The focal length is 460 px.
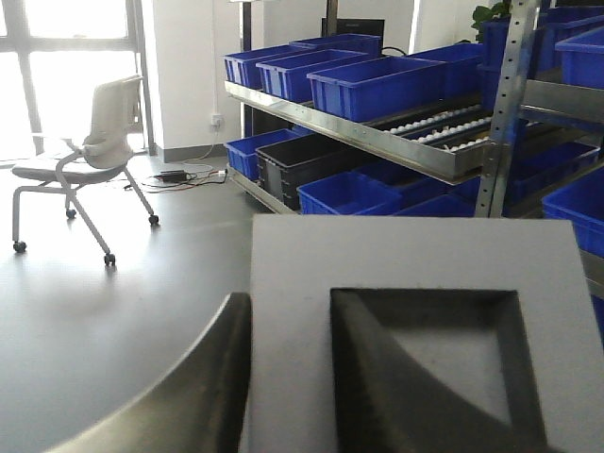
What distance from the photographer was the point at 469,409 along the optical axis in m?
0.071

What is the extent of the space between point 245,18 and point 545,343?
115.38 inches

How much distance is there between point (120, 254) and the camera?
236.5 cm

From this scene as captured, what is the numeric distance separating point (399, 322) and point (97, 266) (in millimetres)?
2333

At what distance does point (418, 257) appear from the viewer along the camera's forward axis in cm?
13.7

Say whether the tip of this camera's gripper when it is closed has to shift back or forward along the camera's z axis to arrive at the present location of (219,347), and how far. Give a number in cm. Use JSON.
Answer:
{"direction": "back", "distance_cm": 3.2}

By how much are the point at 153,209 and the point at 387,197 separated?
148.5 cm

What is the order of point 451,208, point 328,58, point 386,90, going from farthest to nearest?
point 328,58
point 451,208
point 386,90

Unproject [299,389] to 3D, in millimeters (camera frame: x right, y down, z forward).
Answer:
(2, 47, 120)

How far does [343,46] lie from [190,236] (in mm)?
1421

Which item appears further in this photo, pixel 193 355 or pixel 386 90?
pixel 386 90

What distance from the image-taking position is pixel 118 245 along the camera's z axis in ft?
7.999

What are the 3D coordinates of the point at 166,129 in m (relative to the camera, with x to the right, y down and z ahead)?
(-0.961, -0.588, 3.621)

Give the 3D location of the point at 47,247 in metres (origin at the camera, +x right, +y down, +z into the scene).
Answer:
(-1.240, 0.215, 2.403)

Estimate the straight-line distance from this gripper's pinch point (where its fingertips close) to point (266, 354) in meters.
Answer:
0.011

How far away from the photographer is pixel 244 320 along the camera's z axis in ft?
0.333

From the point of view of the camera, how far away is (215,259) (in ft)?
7.656

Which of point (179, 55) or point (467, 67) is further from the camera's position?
point (179, 55)

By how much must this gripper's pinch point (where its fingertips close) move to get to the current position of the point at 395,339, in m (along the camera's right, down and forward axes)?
(0.030, 0.009, 0.016)

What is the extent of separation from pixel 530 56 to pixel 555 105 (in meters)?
0.162

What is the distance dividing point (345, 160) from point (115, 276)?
4.076ft

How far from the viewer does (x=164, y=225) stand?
2681mm

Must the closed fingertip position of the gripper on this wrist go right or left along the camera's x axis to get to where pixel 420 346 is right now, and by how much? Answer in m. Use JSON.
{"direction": "right", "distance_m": 0.037}

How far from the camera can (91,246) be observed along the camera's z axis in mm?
2429

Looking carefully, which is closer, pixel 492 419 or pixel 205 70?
pixel 492 419

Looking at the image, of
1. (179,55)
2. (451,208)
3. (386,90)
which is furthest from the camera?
(179,55)

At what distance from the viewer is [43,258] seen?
231.1 cm
